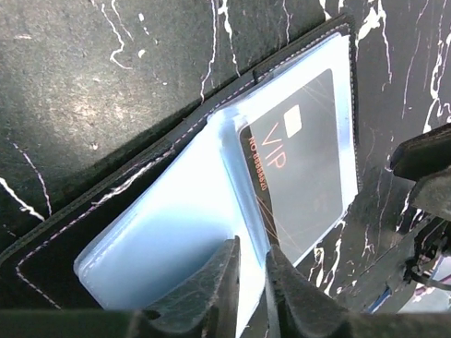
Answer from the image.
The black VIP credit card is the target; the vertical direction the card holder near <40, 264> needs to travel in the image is up.
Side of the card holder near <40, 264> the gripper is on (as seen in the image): right
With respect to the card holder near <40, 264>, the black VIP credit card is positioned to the right in the frame.
